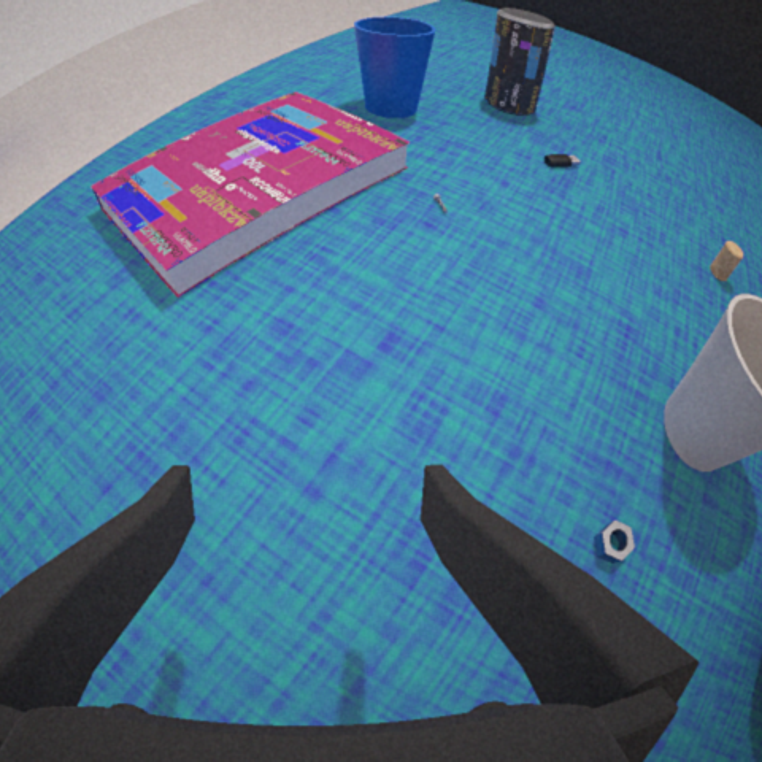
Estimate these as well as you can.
<question>Relative to my fingertips, how far to the side is the USB stick? Report lengths in centimetres.</question>
<answer>right 25.0 centimeters</answer>
<question>How far apart are the jaw tips and the book? Report lengths in centimetres.</question>
<answer>about 26.9 centimeters</answer>
<question>Is the separation between the cup seen at column 729, row 397 and the tool tip below 50 centimeters? Reply YES or NO.</question>
<answer>YES</answer>
<question>Depth to the nut, please. Report lengths in centimetres.</question>
<answer>about 19.8 centimeters</answer>
<question>Along the approach direction, how far must the gripper still advance to reach the USB stick? Report lengths in centimetres.</question>
<answer>about 27.0 centimeters</answer>
<question>how far is the cup seen at column 392, row 62 away from the gripper tips
Report lengths in centimetres.</question>
<answer>about 42.0 centimeters</answer>
<question>In the direction the gripper is pointing, how far off is the cylinder seen at column 726, row 261? Report lengths in centimetres.</question>
<answer>about 16.1 centimeters</answer>
<question>By how much, and which way, is the nut off to the side of the gripper? Report lengths in centimetres.</question>
<answer>right 16.8 centimeters</answer>
